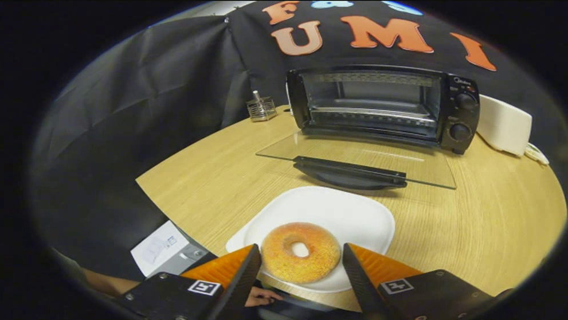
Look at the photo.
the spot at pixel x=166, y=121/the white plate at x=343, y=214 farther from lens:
the spot at pixel x=166, y=121
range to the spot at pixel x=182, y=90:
85.1 centimetres
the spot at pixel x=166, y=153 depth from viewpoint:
88.3 centimetres
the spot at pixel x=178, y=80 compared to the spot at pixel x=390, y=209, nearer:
the spot at pixel x=390, y=209
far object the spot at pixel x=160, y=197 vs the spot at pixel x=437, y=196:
the spot at pixel x=160, y=197
